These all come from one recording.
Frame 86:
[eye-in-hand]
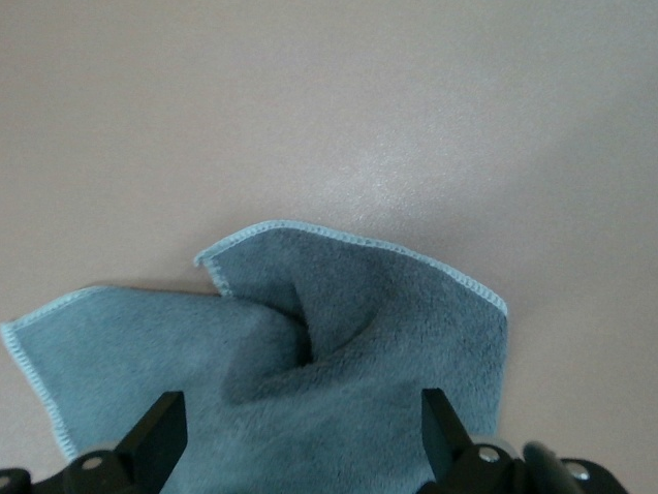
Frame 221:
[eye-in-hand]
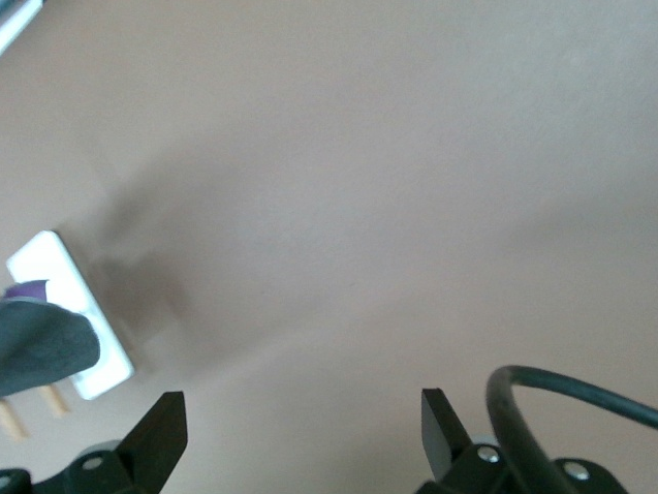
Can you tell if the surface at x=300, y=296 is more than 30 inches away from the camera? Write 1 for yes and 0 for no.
0
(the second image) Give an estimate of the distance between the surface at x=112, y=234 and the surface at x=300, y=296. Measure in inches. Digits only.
10.9
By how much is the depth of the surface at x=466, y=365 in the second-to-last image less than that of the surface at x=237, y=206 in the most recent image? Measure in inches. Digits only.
11.1
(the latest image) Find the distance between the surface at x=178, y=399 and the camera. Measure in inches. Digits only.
5.6
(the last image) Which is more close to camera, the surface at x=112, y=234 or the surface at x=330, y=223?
surface at x=330, y=223
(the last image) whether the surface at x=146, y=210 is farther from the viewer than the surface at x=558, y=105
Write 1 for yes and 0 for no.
1
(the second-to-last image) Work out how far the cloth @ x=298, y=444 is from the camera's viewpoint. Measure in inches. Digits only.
7.5
